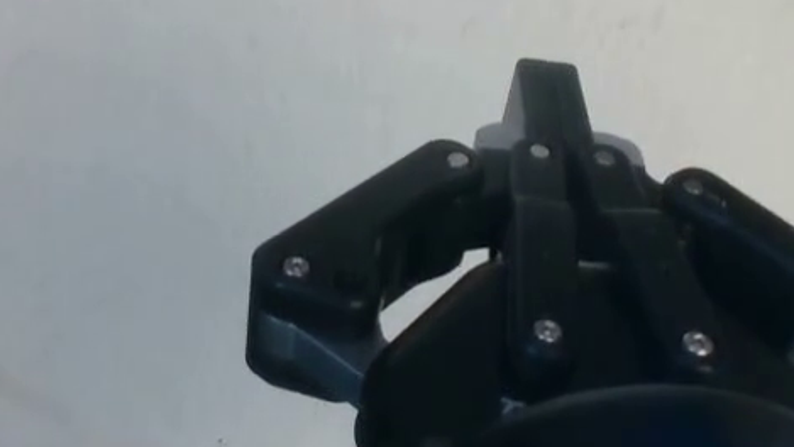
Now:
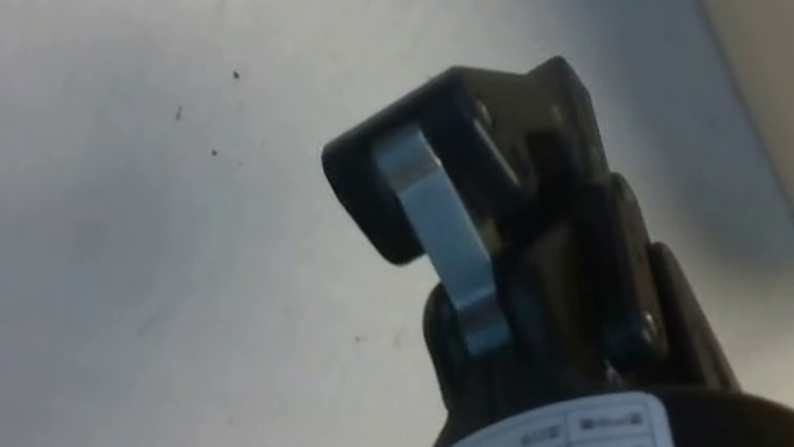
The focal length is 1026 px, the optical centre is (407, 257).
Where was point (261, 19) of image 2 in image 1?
out of view
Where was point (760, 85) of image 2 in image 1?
out of view
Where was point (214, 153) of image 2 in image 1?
out of view
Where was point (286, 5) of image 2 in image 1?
out of view
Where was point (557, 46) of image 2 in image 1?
out of view
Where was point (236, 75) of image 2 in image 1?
out of view
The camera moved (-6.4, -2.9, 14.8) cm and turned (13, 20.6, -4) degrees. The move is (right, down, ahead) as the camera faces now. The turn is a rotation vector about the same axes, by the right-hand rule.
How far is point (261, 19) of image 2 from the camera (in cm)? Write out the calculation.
Same point in image 1: out of view, so can't triangulate
Depth ≈ 37.0 cm
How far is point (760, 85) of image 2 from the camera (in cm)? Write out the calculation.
Same point in image 1: out of view, so can't triangulate
Depth ≈ 40.0 cm
